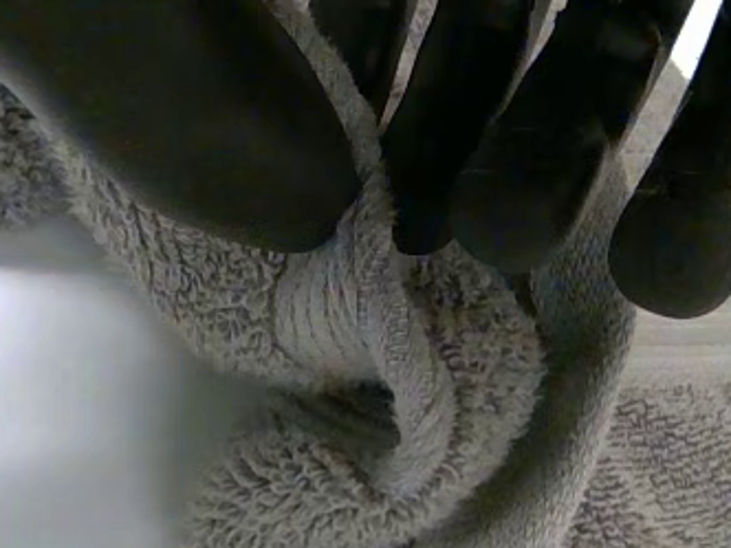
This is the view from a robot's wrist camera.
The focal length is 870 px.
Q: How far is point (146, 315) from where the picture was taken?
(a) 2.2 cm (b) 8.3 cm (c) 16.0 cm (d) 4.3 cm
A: c
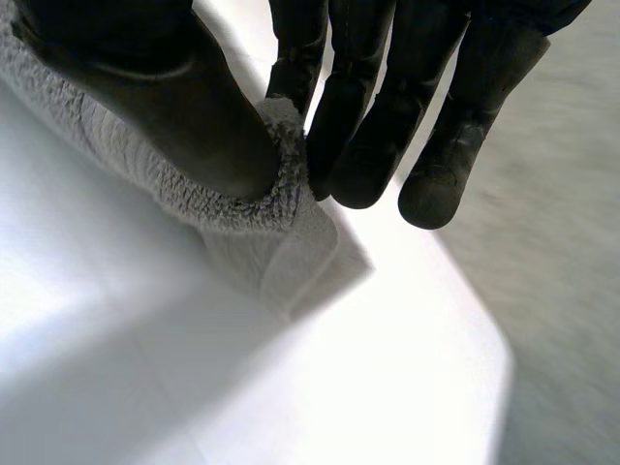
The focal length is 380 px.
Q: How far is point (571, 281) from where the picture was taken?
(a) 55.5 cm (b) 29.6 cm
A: a
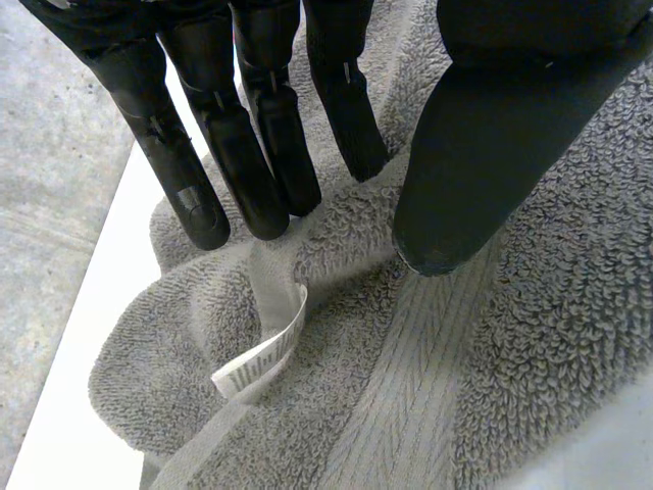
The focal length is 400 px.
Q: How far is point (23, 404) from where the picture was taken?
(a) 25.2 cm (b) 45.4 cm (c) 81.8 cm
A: b
